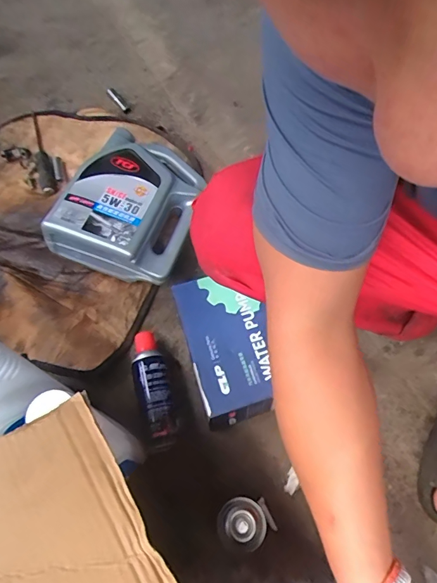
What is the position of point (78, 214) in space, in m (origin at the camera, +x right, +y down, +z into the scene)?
(-0.232, -0.128, 0.674)

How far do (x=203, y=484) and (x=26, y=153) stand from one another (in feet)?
2.430

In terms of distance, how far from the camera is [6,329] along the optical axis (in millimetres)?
720

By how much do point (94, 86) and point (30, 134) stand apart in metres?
0.222

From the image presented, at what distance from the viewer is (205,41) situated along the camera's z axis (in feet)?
3.250

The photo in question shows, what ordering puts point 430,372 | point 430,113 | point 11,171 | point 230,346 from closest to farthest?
1. point 430,113
2. point 230,346
3. point 430,372
4. point 11,171

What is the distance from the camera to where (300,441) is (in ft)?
1.072

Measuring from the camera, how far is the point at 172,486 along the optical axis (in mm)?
630

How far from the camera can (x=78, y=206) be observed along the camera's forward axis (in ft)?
2.220

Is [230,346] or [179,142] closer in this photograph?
[230,346]

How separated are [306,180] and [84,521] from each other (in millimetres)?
331

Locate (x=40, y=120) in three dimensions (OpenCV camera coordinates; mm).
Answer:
(-392, -377, 898)

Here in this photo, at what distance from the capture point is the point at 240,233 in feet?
1.207

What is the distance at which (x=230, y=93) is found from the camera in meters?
0.934

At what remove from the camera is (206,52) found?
3.222 ft

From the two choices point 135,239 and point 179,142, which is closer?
point 135,239

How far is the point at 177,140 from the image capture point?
91.3 cm

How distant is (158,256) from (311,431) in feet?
1.509

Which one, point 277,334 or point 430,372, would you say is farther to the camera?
point 430,372

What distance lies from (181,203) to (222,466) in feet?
1.548

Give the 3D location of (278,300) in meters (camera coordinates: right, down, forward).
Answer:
(0.048, 0.007, 0.325)

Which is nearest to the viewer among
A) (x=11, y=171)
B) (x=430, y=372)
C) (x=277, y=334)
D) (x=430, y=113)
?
(x=430, y=113)

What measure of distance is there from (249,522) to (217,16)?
1.113m
